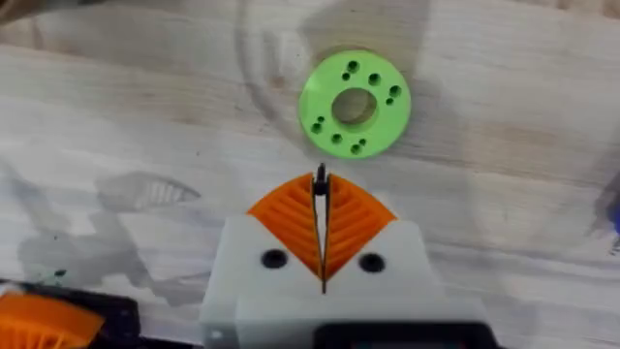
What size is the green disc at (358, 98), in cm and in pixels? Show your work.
Actual size ≈ 8.7 cm
Endpoints: (331, 154), (379, 57)
Apparent size = √((379 − 331)² + (154 − 57)²) = 108 px
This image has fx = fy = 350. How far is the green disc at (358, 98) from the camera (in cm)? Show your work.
Distance = focal length × actual size ÷ apparent size = 350 × 8.7 ÷ 108 = 28.2 cm
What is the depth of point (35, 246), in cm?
39.9
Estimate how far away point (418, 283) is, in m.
0.119
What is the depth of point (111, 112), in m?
0.319
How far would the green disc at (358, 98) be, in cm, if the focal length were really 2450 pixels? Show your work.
Distance = focal length × actual size ÷ apparent size = 2450 × 8.7 ÷ 108 = 197.4 cm
